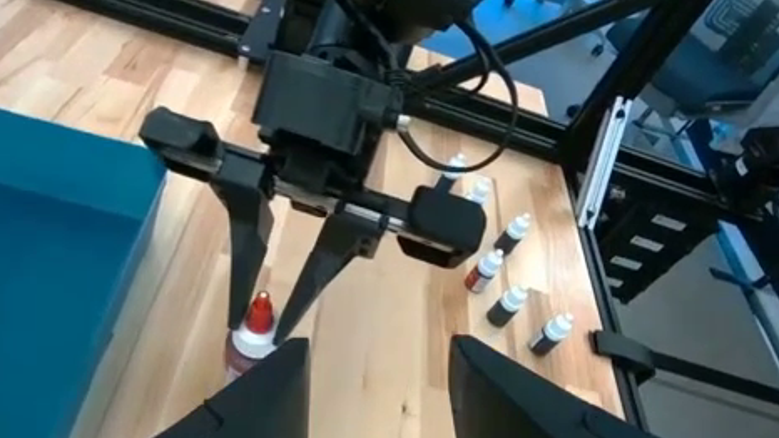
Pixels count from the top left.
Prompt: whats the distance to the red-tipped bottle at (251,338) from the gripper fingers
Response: 18.3cm.

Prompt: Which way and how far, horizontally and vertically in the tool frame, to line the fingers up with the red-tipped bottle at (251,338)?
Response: Left 5.4cm / down 7.6cm.

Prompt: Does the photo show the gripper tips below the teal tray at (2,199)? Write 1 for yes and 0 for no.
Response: 1.

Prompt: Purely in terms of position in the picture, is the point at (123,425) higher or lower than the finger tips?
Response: Lower.

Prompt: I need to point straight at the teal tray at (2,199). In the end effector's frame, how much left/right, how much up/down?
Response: Left 26.9cm / down 3.7cm.

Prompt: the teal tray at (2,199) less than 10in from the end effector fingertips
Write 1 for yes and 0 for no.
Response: 0

